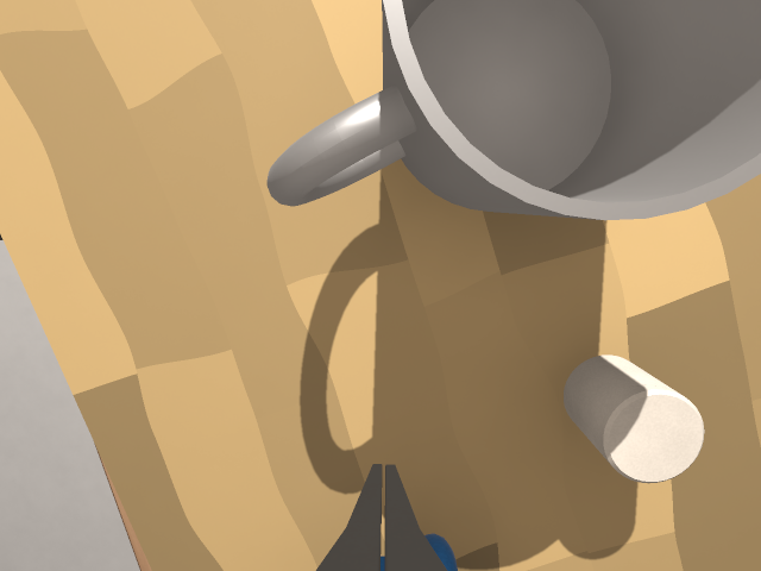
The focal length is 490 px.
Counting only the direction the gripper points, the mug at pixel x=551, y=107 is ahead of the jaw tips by 7.1 cm.
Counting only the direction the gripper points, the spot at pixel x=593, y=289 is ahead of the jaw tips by 7.6 cm.
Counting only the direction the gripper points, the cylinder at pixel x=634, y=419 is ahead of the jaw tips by 3.9 cm.
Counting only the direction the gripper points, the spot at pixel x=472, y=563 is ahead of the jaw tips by 7.8 cm.
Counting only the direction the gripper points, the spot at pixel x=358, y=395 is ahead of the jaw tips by 7.7 cm.
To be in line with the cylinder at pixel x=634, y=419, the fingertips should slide 7.7 cm right.
